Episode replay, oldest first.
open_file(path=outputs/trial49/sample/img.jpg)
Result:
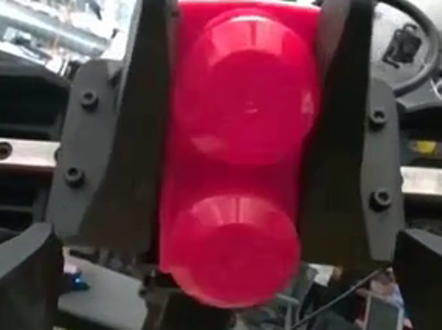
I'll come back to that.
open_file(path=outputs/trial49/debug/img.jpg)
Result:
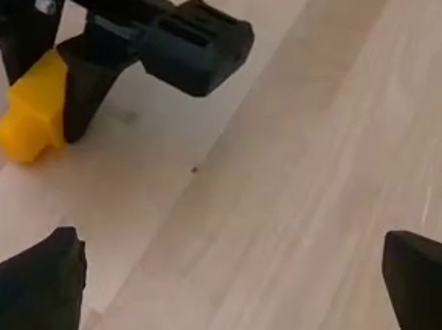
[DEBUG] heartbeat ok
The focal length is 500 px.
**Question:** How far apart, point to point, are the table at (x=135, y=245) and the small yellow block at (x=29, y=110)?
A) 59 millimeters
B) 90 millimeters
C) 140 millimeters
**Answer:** B) 90 millimeters

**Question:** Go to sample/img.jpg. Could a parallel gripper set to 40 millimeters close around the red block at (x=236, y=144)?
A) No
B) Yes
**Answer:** B) Yes

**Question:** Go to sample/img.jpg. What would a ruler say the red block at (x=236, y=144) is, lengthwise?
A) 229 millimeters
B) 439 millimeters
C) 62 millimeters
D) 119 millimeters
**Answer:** C) 62 millimeters

